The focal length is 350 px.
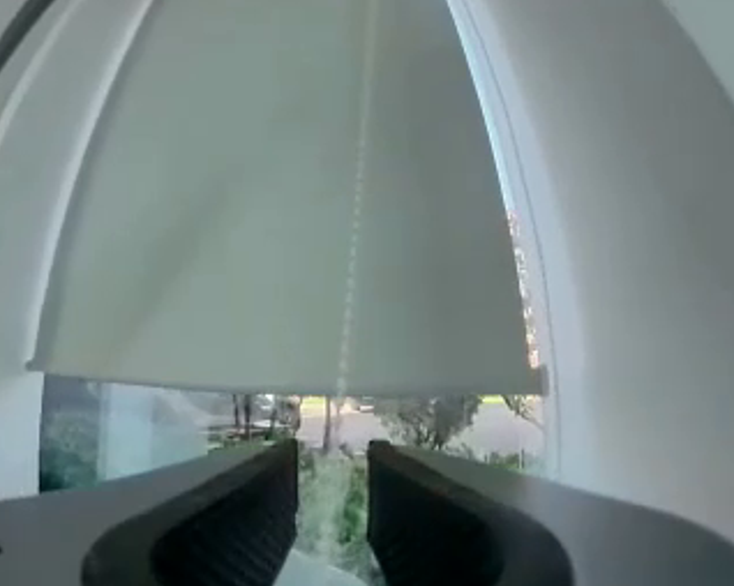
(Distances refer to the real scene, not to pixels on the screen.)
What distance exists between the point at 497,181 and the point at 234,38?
0.467 meters

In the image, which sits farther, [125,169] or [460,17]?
[125,169]

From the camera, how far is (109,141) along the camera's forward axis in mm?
495

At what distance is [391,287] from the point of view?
264 millimetres

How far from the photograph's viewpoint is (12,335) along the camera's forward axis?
1.372 feet

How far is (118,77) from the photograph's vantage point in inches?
22.73

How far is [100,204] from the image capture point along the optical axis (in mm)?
450

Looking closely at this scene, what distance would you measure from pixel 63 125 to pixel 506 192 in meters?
0.809

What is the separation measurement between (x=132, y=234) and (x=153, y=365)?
0.188m

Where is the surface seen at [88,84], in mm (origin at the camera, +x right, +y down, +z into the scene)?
(-614, -462, 556)

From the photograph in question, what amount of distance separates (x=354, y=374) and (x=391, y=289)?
7.0 centimetres

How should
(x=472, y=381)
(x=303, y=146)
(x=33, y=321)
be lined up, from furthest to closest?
(x=33, y=321), (x=303, y=146), (x=472, y=381)

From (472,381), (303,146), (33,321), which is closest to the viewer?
(472,381)

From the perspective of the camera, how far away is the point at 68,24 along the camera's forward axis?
0.481 meters

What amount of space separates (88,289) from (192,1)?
646 mm

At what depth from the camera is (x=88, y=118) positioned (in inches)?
22.11

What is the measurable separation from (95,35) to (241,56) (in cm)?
54.9

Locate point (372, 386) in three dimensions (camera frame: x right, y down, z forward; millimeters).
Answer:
(5, 68, 250)

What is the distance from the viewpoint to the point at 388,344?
0.835ft

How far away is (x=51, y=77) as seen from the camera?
0.470m

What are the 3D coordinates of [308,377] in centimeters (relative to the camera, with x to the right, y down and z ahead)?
(-4.6, 6.7, 26.8)

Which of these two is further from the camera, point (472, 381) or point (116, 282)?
point (116, 282)

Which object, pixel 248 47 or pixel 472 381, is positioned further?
pixel 248 47
